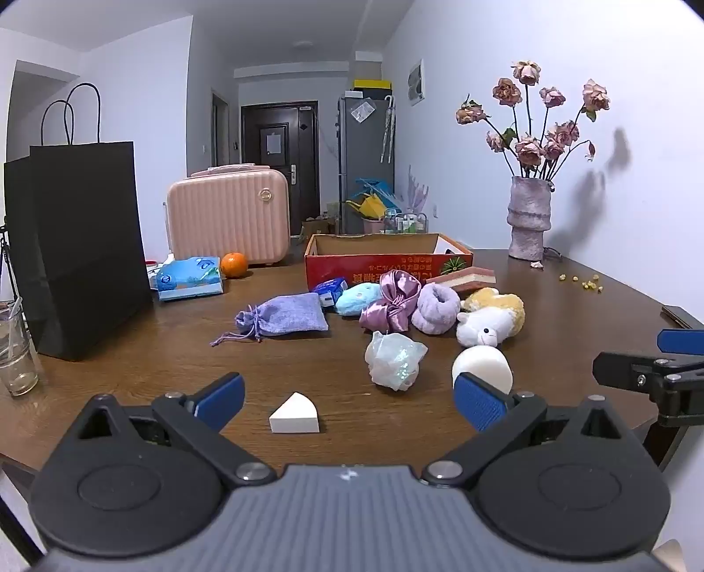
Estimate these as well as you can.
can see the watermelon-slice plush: No
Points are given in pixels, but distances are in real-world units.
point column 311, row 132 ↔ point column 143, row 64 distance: 285.2 centimetres
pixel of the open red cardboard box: column 387, row 260
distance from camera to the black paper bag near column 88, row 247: 39.3 centimetres
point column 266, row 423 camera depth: 29.2 centimetres
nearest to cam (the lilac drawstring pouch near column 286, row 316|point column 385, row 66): The lilac drawstring pouch near column 286, row 316
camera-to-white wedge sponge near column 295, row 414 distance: 27.8 centimetres
